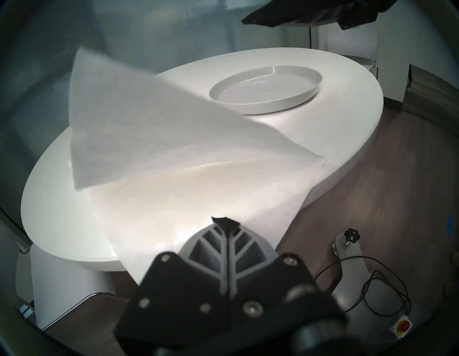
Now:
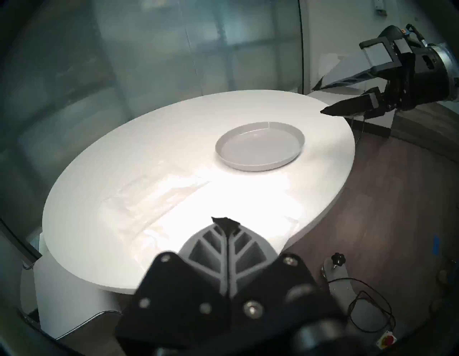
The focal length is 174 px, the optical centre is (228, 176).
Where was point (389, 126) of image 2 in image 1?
[401, 100]
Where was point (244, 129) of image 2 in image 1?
[244, 76]
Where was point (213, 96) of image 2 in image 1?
[212, 58]
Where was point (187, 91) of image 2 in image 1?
[184, 58]
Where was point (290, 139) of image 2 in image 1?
[301, 81]
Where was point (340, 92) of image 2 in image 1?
hidden
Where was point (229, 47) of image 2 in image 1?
[229, 11]
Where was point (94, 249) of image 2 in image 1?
[58, 214]
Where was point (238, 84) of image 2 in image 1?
[241, 50]
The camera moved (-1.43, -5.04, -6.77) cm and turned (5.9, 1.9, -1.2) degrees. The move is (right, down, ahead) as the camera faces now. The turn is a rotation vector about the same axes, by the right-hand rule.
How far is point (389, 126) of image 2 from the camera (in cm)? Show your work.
In image 1: (401, 100)
Lens distortion: too large to triangulate
Depth ≈ 149.6 cm
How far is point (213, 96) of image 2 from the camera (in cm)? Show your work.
In image 1: (212, 58)
Lens distortion: too large to triangulate
Depth ≈ 83.7 cm
